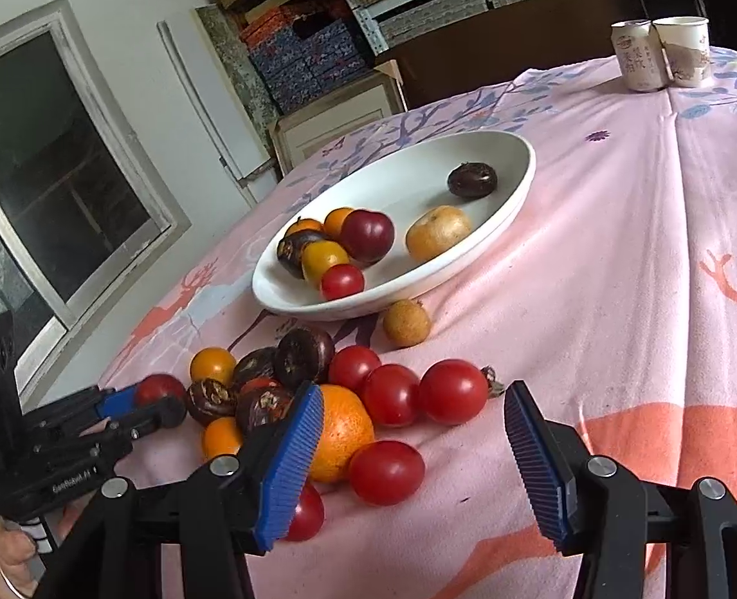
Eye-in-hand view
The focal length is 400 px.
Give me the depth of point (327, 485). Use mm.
Roughly 174 mm from the viewpoint.
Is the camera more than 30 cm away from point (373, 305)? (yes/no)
No
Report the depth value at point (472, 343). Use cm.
20.3 cm.
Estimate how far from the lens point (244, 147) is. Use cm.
Point (244, 147) sits about 157.7 cm away.
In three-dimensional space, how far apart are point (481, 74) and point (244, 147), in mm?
I get 1021 mm.
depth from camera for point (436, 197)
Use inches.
The camera is 13.7 in from point (436, 197).
